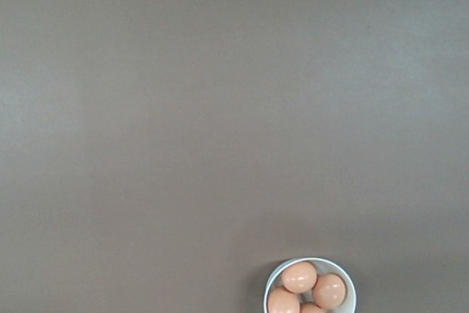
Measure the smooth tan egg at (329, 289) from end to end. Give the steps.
True span: about 4.4 cm
Opposite edges: (316, 303), (340, 279)
Span in pixels = sqrt((340 - 316)^2 + (303 - 279)^2) = 34 px
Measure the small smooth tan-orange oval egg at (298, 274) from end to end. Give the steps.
True span: about 3.6 cm
Opposite edges: (293, 264), (306, 290)
Span in pixels = sqrt((306 - 293)^2 + (290 - 264)^2) = 29 px
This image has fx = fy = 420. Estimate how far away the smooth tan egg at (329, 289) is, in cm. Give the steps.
Depth = focal length * true span / span in pixels = 420 * 4.4 / 34 = 54.4 cm
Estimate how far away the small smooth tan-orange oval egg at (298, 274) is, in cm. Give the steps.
Depth = focal length * true span / span in pixels = 420 * 3.6 / 29 = 52.1 cm
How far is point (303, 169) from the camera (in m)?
0.56
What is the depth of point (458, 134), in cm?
55.7
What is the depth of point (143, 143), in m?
0.56
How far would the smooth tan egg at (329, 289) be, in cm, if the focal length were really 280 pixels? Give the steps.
Depth = focal length * true span / span in pixels = 280 * 4.4 / 34 = 36.2 cm
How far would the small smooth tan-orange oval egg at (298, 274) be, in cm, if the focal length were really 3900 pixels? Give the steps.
Depth = focal length * true span / span in pixels = 3900 * 3.6 / 29 = 484.1 cm
